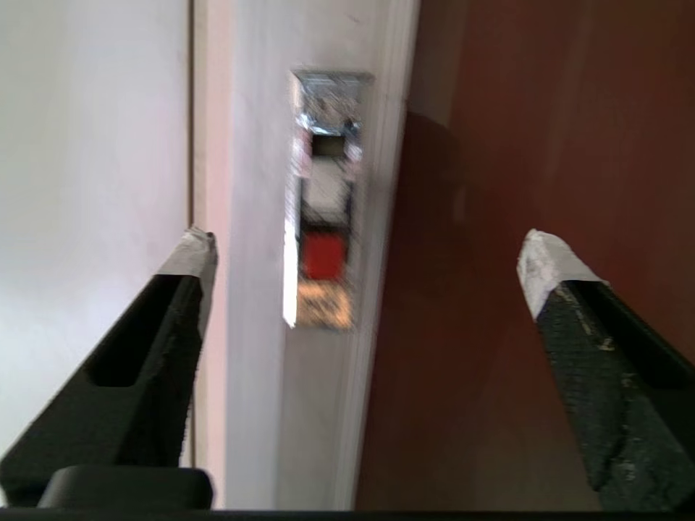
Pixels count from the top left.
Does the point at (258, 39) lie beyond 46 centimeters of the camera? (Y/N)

N.

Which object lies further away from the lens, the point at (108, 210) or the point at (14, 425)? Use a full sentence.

Between the point at (108, 210) and the point at (14, 425), the greater distance from the camera belongs to the point at (14, 425).

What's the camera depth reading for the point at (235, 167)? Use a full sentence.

The distance between the lens and the point at (235, 167) is 39.7 centimeters.

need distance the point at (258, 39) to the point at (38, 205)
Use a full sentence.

Taking depth into account, the point at (258, 39) and the point at (38, 205) are 28.1 centimeters apart.

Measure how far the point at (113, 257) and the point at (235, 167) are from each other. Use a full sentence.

The distance separating the point at (113, 257) and the point at (235, 167) is roughly 17.4 centimeters.

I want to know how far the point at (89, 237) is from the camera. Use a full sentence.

The point at (89, 237) lies at roughly 46.1 centimeters from the camera.

